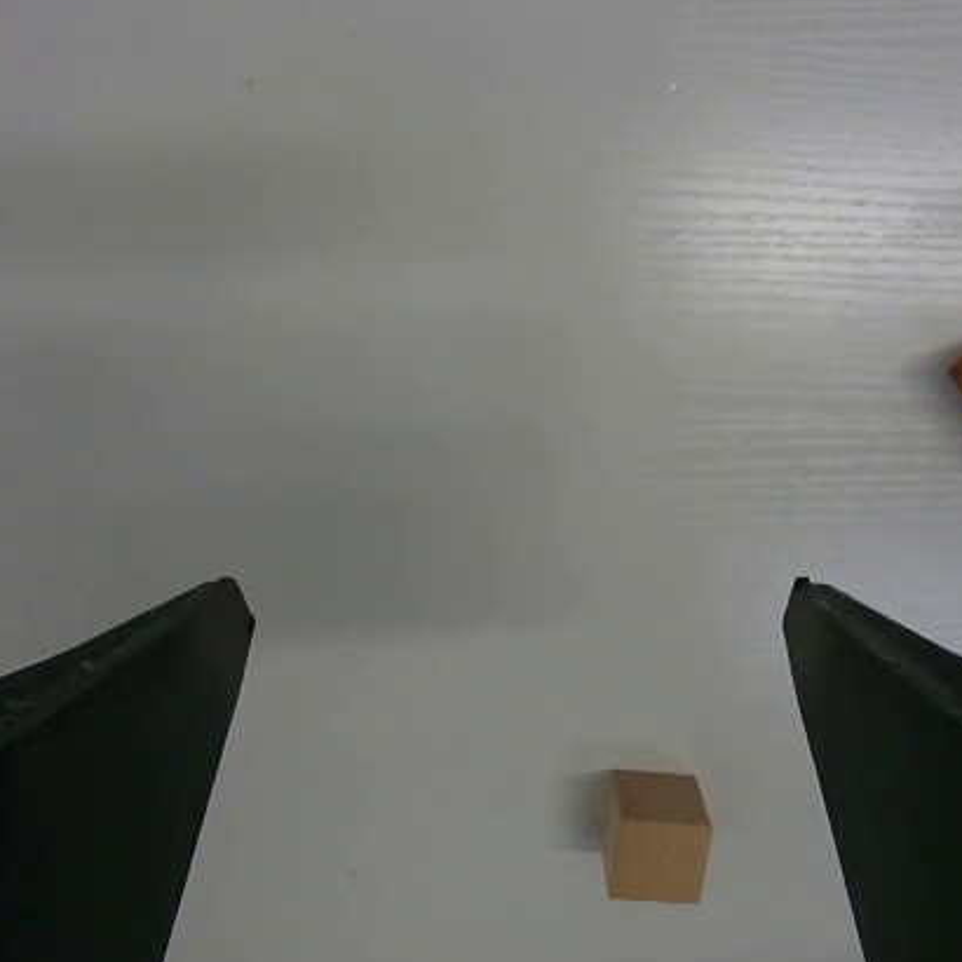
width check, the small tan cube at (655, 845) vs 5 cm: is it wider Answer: No.
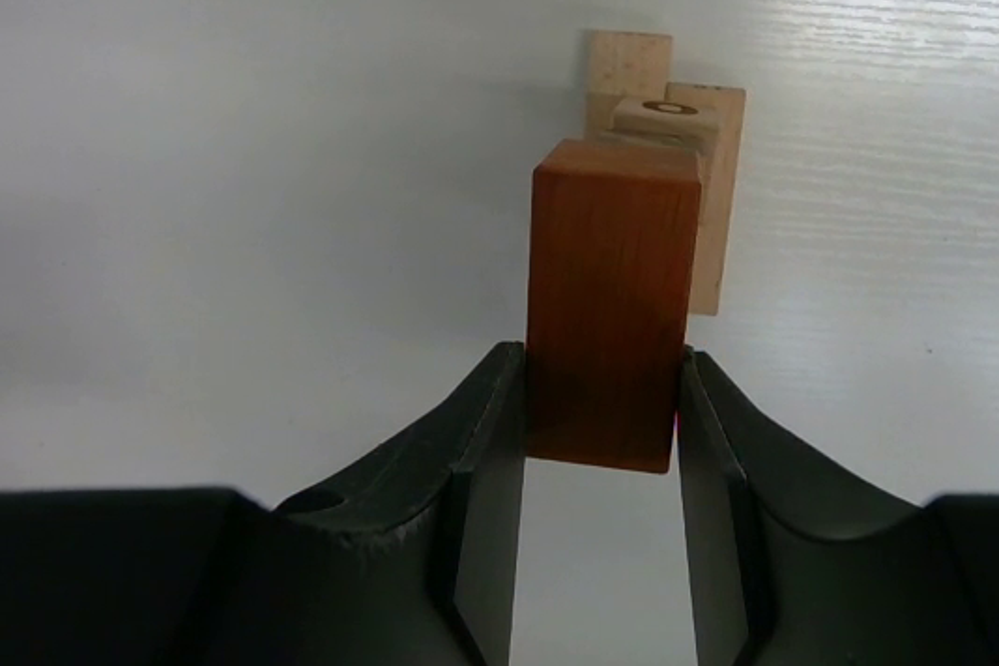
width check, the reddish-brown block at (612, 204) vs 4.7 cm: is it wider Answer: No.
